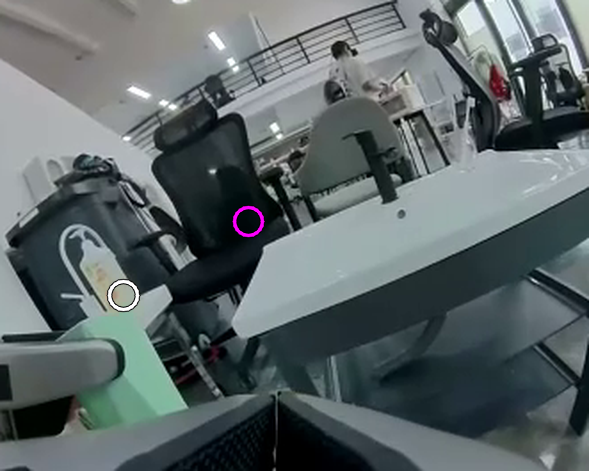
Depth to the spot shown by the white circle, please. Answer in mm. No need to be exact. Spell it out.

seven hundred three millimetres

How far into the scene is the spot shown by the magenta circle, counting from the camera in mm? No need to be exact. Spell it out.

one thousand two hundred eight millimetres

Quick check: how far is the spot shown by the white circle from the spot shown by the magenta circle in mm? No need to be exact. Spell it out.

six hundred thirty-six millimetres

